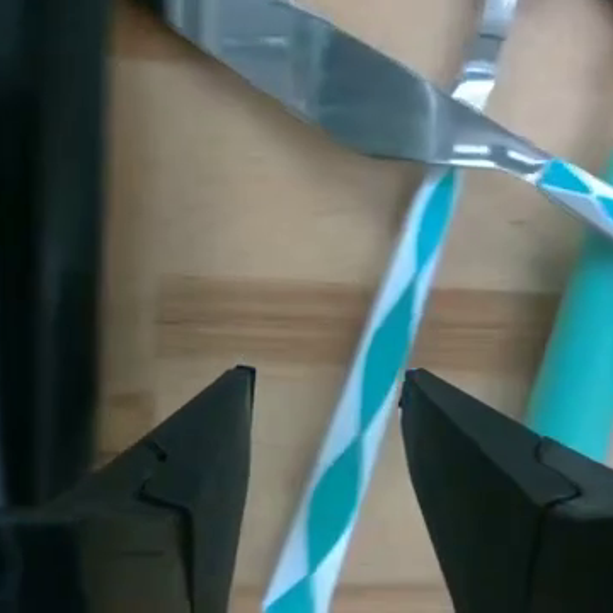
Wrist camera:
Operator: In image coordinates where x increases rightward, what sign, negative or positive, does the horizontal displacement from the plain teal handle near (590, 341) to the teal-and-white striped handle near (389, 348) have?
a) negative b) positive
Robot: a
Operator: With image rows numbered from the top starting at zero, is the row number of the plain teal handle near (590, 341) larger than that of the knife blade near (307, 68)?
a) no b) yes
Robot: b
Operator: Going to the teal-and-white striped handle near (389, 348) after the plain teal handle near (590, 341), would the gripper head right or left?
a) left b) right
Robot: a
